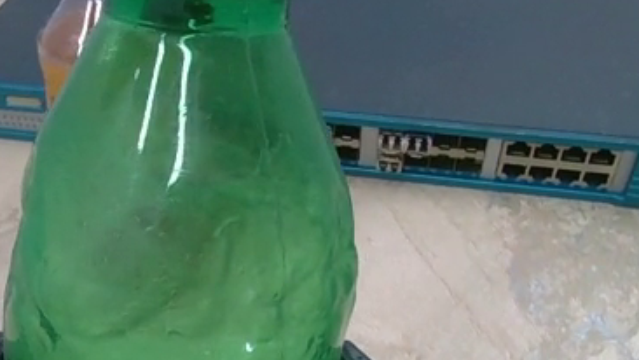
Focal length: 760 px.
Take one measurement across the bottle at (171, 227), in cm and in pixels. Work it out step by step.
Real span ≈ 5.0 cm
Edge pixels: (21, 227), (351, 227)
Apparent span = 351 - 21 = 330 px
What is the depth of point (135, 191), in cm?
10.2
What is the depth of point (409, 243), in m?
0.40
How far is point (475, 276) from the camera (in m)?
0.38
